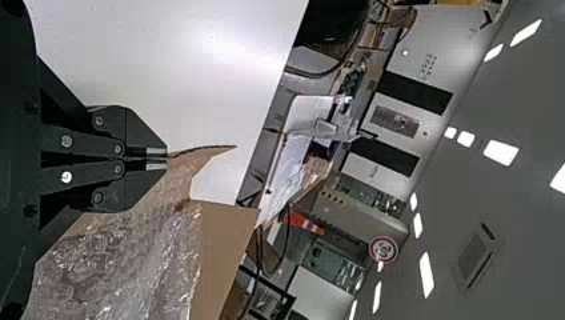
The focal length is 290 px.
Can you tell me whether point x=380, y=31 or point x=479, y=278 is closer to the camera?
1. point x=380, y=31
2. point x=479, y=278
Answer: 2
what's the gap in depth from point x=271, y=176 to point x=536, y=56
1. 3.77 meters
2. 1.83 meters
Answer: 1
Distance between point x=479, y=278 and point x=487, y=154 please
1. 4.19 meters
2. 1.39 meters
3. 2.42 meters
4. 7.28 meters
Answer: 3
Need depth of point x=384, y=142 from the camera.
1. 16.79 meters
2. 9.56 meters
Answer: 2
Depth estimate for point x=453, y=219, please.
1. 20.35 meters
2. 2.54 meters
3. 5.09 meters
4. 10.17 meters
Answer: 3
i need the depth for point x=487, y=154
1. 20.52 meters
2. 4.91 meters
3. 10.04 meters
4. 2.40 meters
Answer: 2
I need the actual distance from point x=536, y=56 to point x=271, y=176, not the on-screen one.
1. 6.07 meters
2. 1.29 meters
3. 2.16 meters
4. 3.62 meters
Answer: 1
